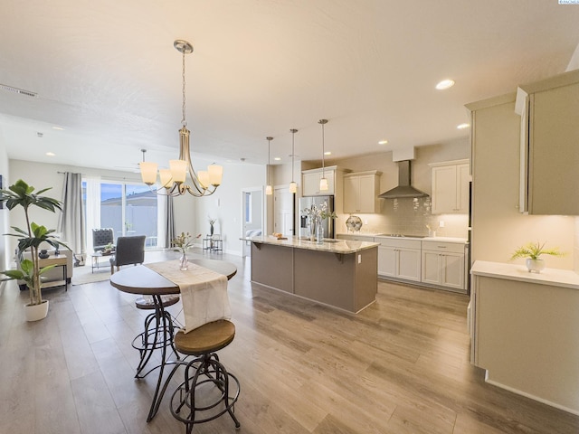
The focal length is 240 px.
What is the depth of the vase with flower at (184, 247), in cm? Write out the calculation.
Edge pixels: (198, 234), (184, 270)
Actual span ≈ 39.5 cm
Span in pixels = √((198 − 184)² + (270 − 234)²) = 39 px
Depth = focal length × actual span / span in pixels = 240 × 39.5 / 39 = 243.1 cm
